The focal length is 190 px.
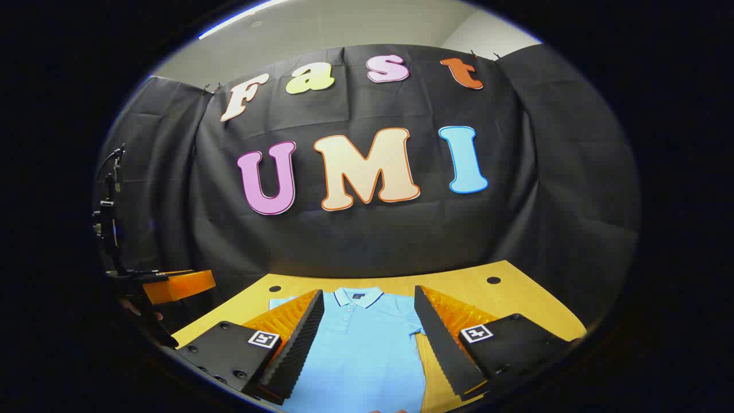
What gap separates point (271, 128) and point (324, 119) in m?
0.233

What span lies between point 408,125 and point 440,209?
1.239 ft

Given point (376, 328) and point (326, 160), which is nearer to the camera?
point (376, 328)

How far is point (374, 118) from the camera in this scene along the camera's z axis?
617mm

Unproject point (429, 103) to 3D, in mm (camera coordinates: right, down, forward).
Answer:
(252, -501, 596)

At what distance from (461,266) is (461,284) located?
150 millimetres

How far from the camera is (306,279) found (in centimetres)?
67.7

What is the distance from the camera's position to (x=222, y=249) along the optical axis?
0.626 m

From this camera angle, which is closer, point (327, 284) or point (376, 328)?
point (376, 328)

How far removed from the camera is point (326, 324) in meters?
0.401

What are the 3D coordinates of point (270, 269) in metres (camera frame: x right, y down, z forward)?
(-0.429, 0.291, 0.699)

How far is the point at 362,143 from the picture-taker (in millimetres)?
627

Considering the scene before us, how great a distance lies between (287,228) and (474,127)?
2.945 feet

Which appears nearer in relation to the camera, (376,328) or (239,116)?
(376,328)

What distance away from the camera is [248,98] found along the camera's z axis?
54.8cm

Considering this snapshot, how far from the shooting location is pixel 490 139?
0.585 m

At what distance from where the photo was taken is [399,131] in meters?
0.616
